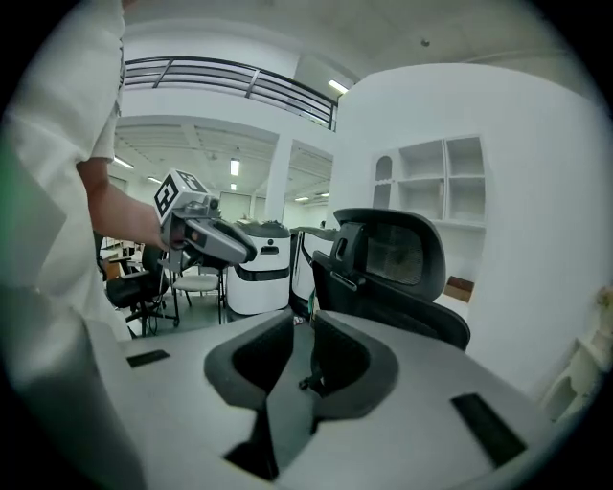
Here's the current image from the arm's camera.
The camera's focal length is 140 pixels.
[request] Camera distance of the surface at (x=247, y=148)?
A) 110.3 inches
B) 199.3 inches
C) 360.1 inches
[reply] A) 110.3 inches
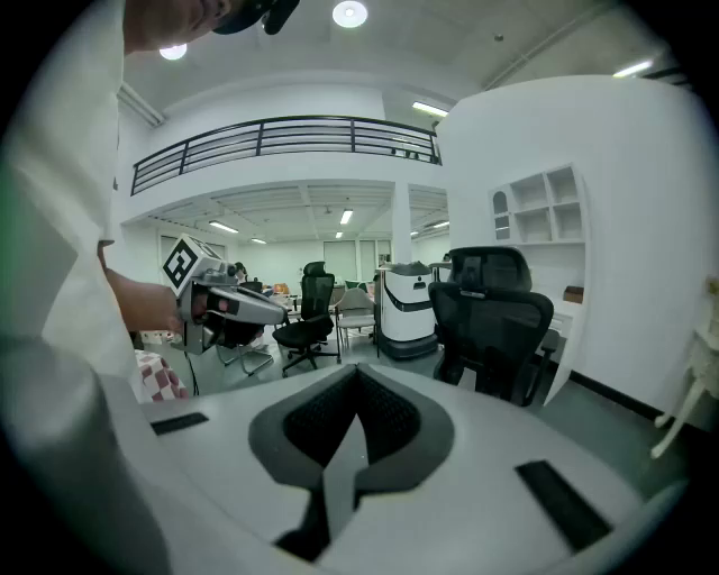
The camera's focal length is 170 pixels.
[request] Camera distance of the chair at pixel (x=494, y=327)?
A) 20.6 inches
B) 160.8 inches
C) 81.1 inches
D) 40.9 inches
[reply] A) 20.6 inches
